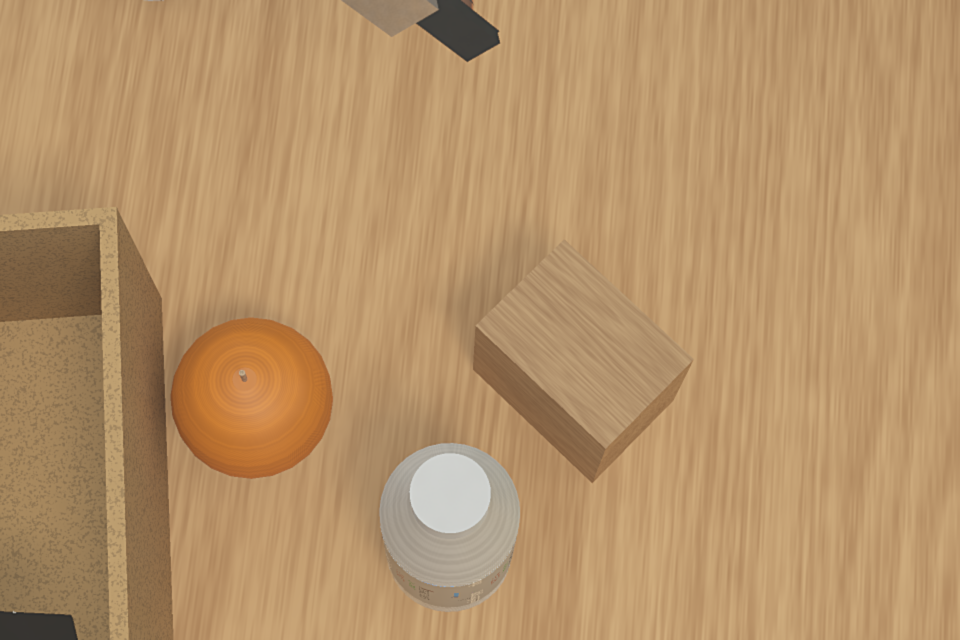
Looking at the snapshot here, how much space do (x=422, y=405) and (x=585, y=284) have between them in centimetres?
10.3

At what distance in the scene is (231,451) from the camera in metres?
0.759

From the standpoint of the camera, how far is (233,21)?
2.853ft

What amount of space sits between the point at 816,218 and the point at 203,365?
29.0 cm

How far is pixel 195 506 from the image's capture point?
0.803 metres

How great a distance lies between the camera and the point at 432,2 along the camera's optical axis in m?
0.556

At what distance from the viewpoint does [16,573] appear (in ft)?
2.594

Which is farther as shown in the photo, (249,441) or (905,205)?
(905,205)

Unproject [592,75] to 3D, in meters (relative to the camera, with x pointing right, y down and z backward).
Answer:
(0.053, -0.115, -0.865)

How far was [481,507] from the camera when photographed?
0.680 metres

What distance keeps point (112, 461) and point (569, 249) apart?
0.684ft

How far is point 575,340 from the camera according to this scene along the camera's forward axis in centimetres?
75.5

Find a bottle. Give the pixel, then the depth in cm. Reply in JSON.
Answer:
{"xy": [449, 526], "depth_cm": 67.8}

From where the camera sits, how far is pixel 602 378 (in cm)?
75.1

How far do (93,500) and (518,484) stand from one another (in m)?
0.185

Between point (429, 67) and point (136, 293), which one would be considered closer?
point (136, 293)

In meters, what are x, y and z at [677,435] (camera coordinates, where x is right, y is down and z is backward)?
(0.088, 0.051, -0.817)
